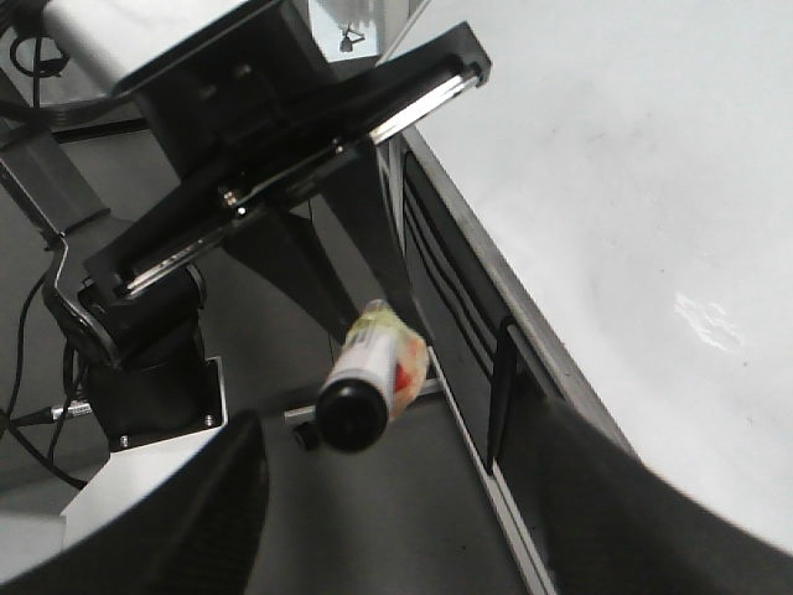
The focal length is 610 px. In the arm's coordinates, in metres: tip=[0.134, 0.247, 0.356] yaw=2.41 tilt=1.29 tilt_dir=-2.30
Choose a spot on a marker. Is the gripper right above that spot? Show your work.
Marker: pixel (361, 391)
Where the gripper would land: (405, 449)
Error right in the image ≈ -0.008 m
Error up in the image ≈ 0.003 m
Image right, in the arm's axes = (cos(yaw), sin(yaw)) = (cos(2.41), sin(2.41)) = (-0.744, 0.668)
Image up, in the arm's axes = (-sin(yaw), cos(yaw)) = (-0.668, -0.744)
Move = error right × image right + error up × image up = -0.008 × (-0.744, 0.668) + 0.003 × (-0.668, -0.744) = (0.004, -0.008) m
Target = tip + move = (0.134, 0.247) + (0.004, -0.008) = (0.138, 0.239) m
Distance to move = √(0.004² + (-0.008)²) = 0.009 m
Lined up (within 0.02 m)? 0.009 < 0.02, so yes
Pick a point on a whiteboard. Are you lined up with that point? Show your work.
Whiteboard: pixel (644, 186)
Where the gripper would land: (405, 449)
Error right in the image ≈ 0.177 m
Error up in the image ≈ 0.315 m
Image right, in the arm's axes = (cos(yaw), sin(yaw)) = (cos(2.41), sin(2.41)) = (-0.744, 0.668)
Image up, in the arm's axes = (-sin(yaw), cos(yaw)) = (-0.668, -0.744)
Move = error right × image right + error up × image up = 0.177 × (-0.744, 0.668) + 0.315 × (-0.668, -0.744) = (-0.342, -0.116) m
Target = tip + move = (0.134, 0.247) + (-0.342, -0.116) = (-0.208, 0.131) m
Distance to move = √((-0.342)² + (-0.116)²) = 0.361 m
Lined up (within 0.02 m)? 0.361 ≥ 0.02, so no
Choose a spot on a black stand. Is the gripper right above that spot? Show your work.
Black stand: pixel (139, 384)
Where the gripper would land: (405, 449)
Error right in the image ≈ -0.204 m
Error up in the image ≈ 0.262 m
Image right, in the arm's axes = (cos(yaw), sin(yaw)) = (cos(2.41), sin(2.41)) = (-0.744, 0.668)
Image up, in the arm's axes = (-sin(yaw), cos(yaw)) = (-0.668, -0.744)
Move = error right × image right + error up × image up = -0.204 × (-0.744, 0.668) + 0.262 × (-0.668, -0.744) = (-0.023, -0.331) m
Target = tip + move = (0.134, 0.247) + (-0.023, -0.331) = (0.111, -0.084) m
Distance to move = √((-0.023)² + (-0.331)²) = 0.332 m
Lined up (within 0.02 m)? 0.332 ≥ 0.02, so no
